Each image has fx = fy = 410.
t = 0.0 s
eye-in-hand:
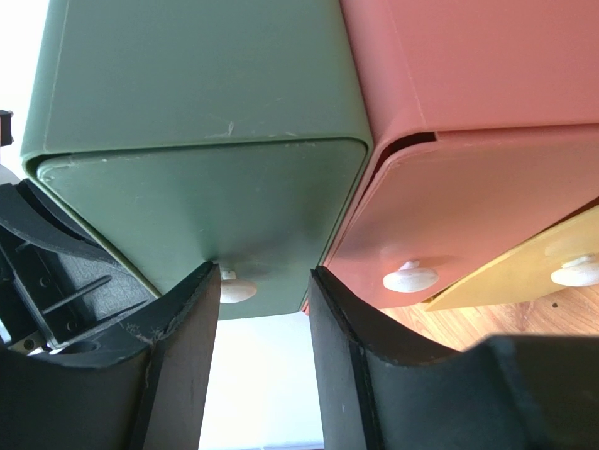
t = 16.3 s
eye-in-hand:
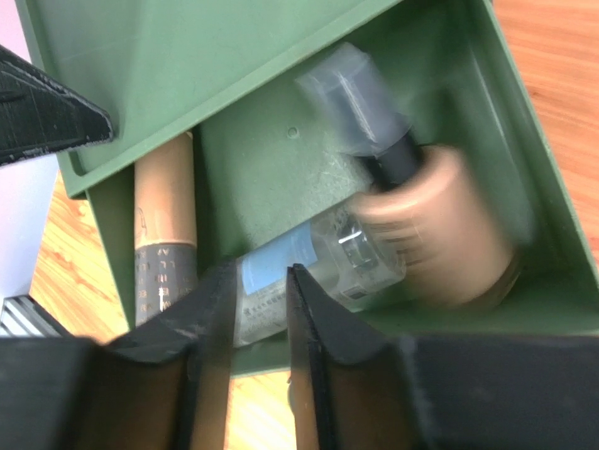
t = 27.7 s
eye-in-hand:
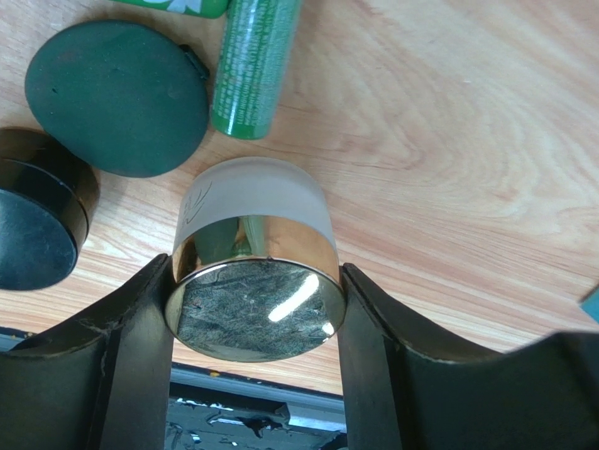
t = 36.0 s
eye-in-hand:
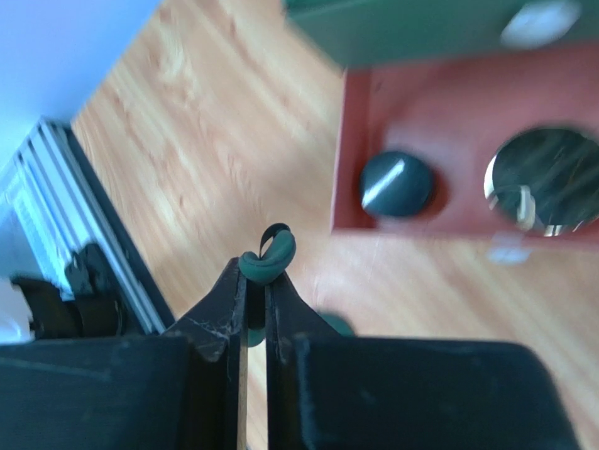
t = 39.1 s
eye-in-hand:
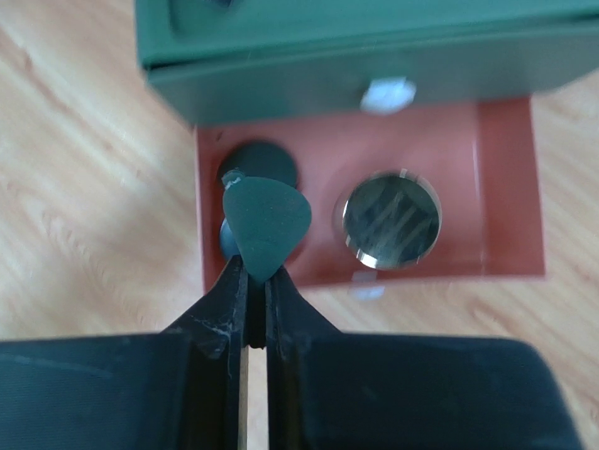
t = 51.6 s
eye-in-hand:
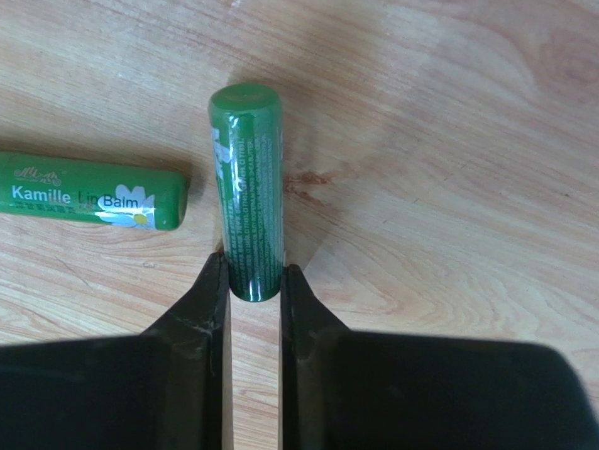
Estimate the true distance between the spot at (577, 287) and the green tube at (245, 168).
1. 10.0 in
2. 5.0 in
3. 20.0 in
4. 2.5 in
2. 5.0 in
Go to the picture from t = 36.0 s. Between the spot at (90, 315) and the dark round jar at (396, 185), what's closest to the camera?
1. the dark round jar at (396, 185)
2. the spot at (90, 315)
1. the dark round jar at (396, 185)
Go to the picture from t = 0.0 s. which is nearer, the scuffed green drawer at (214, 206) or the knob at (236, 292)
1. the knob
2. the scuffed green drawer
2. the scuffed green drawer
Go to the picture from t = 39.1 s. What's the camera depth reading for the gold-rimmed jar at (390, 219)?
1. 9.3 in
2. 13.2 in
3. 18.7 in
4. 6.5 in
1. 9.3 in
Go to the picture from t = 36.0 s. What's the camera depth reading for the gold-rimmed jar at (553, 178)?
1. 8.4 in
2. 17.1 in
1. 8.4 in
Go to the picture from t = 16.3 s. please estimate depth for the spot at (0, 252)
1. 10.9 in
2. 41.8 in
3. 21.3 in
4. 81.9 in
3. 21.3 in
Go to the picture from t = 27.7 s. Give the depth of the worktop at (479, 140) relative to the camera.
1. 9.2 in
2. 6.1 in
2. 6.1 in
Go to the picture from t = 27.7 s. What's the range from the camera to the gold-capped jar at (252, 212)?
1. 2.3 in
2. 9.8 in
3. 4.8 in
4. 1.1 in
3. 4.8 in
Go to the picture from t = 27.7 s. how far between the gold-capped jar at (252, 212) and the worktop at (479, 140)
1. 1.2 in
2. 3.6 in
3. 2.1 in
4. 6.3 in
2. 3.6 in
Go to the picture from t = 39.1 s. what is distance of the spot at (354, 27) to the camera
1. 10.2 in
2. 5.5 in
2. 5.5 in
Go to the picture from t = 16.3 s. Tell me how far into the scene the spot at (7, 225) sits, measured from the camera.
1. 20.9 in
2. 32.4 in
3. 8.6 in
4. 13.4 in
1. 20.9 in
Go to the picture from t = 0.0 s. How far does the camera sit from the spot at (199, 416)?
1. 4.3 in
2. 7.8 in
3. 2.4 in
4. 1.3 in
1. 4.3 in
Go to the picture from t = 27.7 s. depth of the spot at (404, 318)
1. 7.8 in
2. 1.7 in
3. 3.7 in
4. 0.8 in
3. 3.7 in
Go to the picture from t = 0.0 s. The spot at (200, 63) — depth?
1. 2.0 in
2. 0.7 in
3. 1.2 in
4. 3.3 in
4. 3.3 in
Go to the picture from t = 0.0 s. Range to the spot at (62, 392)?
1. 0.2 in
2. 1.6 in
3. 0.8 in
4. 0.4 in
2. 1.6 in
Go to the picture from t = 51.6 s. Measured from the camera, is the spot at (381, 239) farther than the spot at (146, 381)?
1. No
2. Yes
2. Yes
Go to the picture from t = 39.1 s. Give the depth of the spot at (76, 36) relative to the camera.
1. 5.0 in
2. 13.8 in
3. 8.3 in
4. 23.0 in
2. 13.8 in
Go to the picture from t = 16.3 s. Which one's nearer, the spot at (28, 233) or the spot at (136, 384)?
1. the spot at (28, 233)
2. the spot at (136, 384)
2. the spot at (136, 384)
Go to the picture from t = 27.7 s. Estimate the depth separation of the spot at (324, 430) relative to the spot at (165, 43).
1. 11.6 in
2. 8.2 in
2. 8.2 in
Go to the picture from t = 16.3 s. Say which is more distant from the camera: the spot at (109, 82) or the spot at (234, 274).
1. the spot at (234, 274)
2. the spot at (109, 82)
2. the spot at (109, 82)
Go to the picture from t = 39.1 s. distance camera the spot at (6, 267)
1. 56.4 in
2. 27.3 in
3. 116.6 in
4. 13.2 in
4. 13.2 in
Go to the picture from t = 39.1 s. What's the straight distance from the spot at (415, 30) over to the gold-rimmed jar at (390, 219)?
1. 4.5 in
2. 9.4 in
1. 4.5 in
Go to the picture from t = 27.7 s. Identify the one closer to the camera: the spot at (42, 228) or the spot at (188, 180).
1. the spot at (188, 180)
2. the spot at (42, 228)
2. the spot at (42, 228)
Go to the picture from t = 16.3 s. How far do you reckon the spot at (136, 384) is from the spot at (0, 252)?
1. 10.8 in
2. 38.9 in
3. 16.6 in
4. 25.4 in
4. 25.4 in
